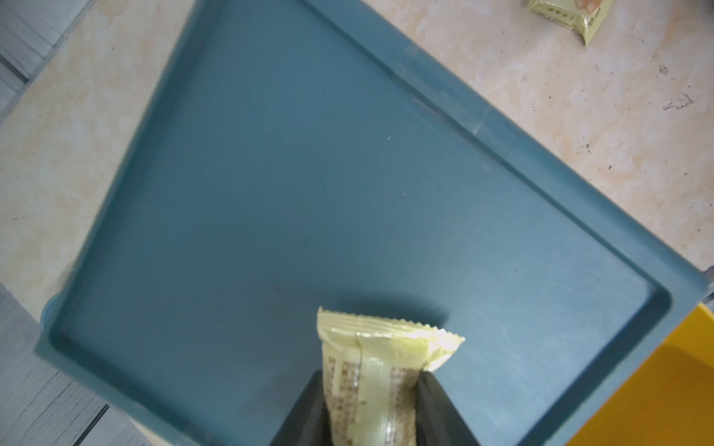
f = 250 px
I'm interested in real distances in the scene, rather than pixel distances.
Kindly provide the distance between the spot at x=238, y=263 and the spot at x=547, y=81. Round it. 35 cm
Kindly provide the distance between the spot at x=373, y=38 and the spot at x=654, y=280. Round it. 12 cm
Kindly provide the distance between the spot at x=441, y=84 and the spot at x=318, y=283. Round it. 8 cm
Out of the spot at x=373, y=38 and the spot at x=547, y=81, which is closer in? The spot at x=373, y=38
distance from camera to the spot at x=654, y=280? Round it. 9 cm
